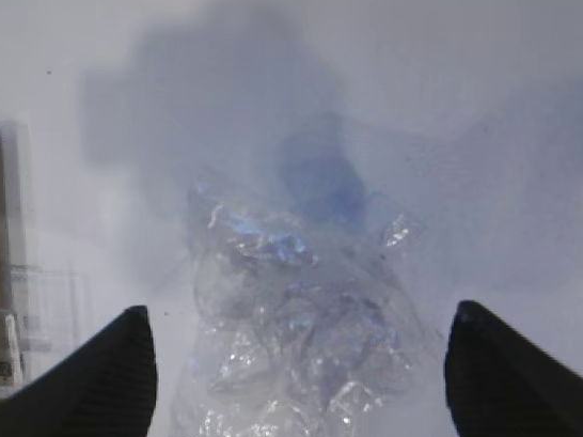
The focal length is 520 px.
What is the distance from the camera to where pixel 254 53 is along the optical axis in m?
0.14

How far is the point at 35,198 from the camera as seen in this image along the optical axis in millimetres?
156

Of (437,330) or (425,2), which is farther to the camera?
(437,330)

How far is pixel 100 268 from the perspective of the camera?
0.16 metres

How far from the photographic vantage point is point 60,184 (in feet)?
0.51

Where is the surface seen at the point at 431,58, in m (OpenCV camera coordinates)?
(0.036, -0.041, 0.135)

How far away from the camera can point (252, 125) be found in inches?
5.67

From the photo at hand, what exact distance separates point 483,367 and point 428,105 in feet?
0.23

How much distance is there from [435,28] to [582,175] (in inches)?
2.23

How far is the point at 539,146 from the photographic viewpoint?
0.457 ft

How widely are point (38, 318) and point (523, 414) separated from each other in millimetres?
144

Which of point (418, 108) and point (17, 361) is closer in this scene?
point (418, 108)

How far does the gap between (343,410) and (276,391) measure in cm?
2.3

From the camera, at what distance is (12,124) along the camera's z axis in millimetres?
150

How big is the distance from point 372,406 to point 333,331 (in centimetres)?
2.9

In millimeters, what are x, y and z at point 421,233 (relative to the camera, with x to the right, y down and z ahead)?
(37, 4, 150)

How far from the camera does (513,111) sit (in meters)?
0.14

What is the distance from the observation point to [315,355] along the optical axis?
0.17 m

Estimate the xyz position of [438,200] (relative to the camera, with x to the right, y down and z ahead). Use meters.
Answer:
(0.041, -0.005, 0.146)
